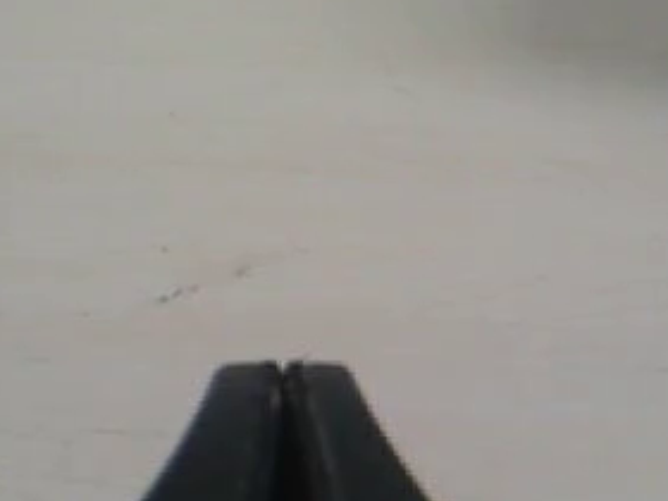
[request] Tell me the distance between the camera and point (x=330, y=492). Answer in inches. Use a full sentence.
[reply] Point (x=330, y=492) is at a depth of 3.6 inches.
[request] How far are point (x=56, y=483) and point (x=270, y=292) from each other (inches)? Use a full sentence.
[reply] Measured point to point, point (x=56, y=483) and point (x=270, y=292) are 3.7 inches apart.
[request] How far away does point (x=56, y=483) sit from the point where this was shot (inches)? Use a full sentence.
[reply] The range from the camera to point (x=56, y=483) is 12.5 inches.
